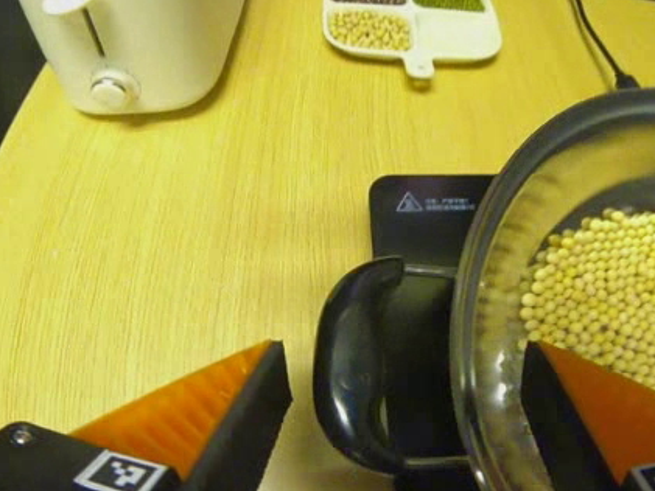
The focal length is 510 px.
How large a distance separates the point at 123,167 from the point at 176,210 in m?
0.057

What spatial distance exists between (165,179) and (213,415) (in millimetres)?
233

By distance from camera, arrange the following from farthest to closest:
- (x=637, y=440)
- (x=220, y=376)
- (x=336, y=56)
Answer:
1. (x=336, y=56)
2. (x=220, y=376)
3. (x=637, y=440)

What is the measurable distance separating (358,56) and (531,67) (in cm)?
15.2

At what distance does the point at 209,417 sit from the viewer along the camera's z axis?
11.8cm

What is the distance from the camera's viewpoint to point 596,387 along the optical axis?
0.118 metres

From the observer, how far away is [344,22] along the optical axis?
0.367 m

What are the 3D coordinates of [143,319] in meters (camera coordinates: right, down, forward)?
(-0.107, 0.052, 0.275)

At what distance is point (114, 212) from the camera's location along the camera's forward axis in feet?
1.002

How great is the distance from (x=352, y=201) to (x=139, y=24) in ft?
0.591

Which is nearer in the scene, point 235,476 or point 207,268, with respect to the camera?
point 235,476

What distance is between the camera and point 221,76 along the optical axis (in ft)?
1.161

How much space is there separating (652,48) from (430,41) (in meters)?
0.254

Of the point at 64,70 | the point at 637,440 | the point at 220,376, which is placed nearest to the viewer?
the point at 637,440

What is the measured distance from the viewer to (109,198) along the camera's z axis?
12.20 inches

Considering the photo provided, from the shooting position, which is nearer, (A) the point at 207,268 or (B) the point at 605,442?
(B) the point at 605,442

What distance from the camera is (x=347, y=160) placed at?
319 millimetres

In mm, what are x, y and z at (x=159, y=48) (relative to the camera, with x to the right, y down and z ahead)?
(-110, -132, 277)

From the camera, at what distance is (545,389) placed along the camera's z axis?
0.132 meters

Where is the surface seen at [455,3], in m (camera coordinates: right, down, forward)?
(0.110, -0.244, 0.384)

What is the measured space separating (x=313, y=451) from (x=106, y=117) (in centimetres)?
28.9

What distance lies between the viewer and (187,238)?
0.985 feet

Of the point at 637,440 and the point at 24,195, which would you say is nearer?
the point at 637,440
